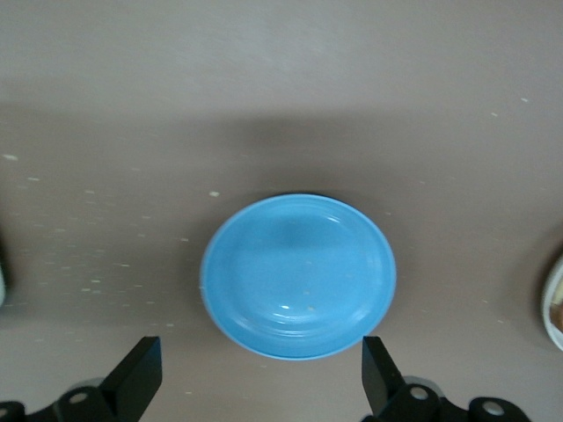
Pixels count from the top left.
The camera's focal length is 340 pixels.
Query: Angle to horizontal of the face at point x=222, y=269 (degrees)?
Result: 23
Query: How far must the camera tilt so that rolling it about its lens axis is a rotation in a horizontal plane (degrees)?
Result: 20
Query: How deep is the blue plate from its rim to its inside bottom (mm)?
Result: 19
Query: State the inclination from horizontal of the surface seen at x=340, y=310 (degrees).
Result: 8
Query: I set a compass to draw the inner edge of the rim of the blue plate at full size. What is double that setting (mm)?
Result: 192
